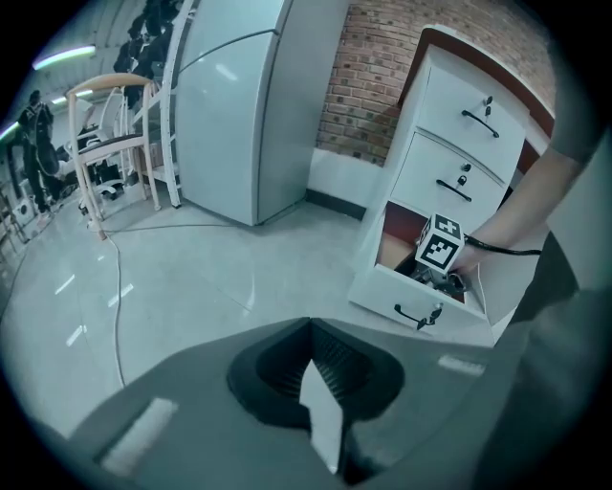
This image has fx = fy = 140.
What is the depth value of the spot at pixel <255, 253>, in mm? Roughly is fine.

484

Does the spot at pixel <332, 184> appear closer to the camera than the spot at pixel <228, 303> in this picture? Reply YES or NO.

NO

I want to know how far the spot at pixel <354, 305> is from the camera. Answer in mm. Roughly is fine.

394

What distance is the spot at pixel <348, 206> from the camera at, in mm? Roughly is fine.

877

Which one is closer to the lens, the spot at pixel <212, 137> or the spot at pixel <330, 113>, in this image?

spot at pixel <212, 137>

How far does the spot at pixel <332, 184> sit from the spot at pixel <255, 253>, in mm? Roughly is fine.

651

